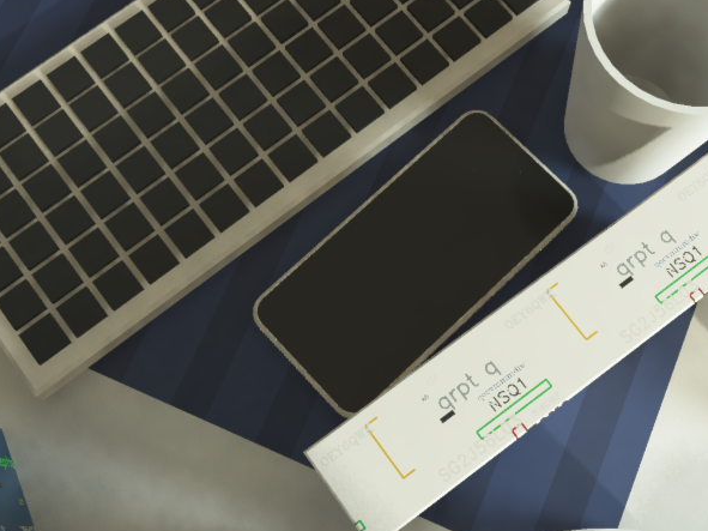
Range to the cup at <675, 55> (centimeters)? 43.4cm
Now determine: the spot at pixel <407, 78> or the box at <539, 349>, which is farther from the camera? the spot at pixel <407, 78>
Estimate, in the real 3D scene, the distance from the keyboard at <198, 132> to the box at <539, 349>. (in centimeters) 19.4cm
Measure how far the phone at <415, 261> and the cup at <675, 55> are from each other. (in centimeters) 14.7cm
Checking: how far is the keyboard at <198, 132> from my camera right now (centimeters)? 44.3cm
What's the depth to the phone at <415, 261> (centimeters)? 43.3cm
